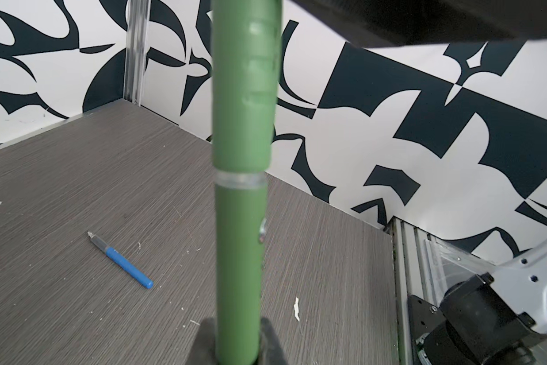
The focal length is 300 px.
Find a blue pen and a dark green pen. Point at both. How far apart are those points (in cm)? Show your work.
Blue pen: at (121, 260), depth: about 40.6 cm
Dark green pen: at (239, 264), depth: about 6.5 cm
Gap in the image plane: about 18.3 cm
Depth gap = 40.6 - 6.5 = 34.1 cm
Total distance = sqrt(gap in the image plane^2 + depth gap^2) = sqrt(18.3^2 + 34.1^2) = 38.7 cm
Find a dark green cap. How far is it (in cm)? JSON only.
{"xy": [245, 52], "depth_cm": 5.4}
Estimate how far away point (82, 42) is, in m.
0.636
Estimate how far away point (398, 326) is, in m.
0.459
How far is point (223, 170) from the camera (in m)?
0.061
